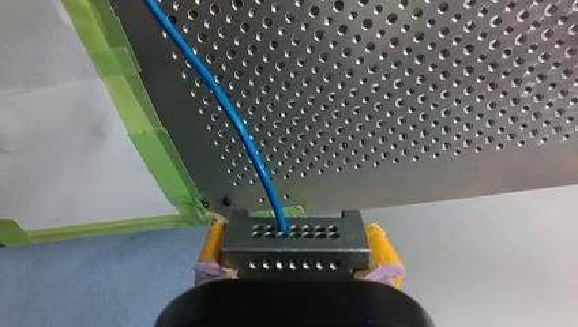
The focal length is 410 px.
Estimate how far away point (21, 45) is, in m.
0.388
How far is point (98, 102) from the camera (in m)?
0.416
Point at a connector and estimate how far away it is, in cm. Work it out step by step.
Pixel: (296, 241)
Edge pixels: (221, 243), (370, 245)
Size in the image = sqrt((370 - 221)**2 + (245 - 243)**2) = 149 px
Physical size ~ 4.5 cm
Depth = focal length * physical size / size in the image = 410 * 4.5 / 149 = 12.4 cm
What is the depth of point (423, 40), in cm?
34.6
